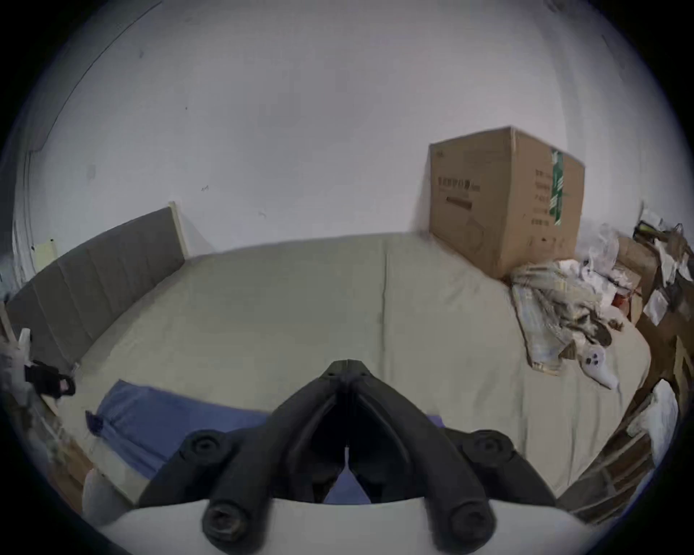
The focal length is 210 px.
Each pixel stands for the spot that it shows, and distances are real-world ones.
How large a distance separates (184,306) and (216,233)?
63.9 cm

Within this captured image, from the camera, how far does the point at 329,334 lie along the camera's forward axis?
0.43 m

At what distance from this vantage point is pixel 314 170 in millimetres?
943

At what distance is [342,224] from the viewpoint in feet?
3.54

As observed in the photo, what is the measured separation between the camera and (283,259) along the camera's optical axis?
0.86 meters

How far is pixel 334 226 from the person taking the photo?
108.2 centimetres

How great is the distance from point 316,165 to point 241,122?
0.49 meters

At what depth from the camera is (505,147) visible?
0.41 meters

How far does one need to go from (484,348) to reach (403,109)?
1114 mm

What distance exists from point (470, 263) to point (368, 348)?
1.831 ft

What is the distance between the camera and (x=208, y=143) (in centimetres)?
80.4

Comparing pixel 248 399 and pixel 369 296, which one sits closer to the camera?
pixel 248 399

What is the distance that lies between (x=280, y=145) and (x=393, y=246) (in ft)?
2.50

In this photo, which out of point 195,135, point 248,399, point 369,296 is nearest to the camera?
point 248,399

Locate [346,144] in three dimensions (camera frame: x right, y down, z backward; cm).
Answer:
(-0.4, -66.7, -89.2)

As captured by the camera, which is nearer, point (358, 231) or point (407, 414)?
point (407, 414)

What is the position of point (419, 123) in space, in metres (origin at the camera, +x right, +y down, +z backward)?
(0.383, -0.809, -0.837)

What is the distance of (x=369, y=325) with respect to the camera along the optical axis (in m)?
0.45

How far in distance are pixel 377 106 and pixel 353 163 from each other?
347 mm

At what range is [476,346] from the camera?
0.35 metres

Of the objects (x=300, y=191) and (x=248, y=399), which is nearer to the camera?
(x=248, y=399)

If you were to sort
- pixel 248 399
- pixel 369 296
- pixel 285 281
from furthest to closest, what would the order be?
pixel 285 281, pixel 369 296, pixel 248 399

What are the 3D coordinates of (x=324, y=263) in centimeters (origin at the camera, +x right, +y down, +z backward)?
(-8.6, -5.3, -78.2)
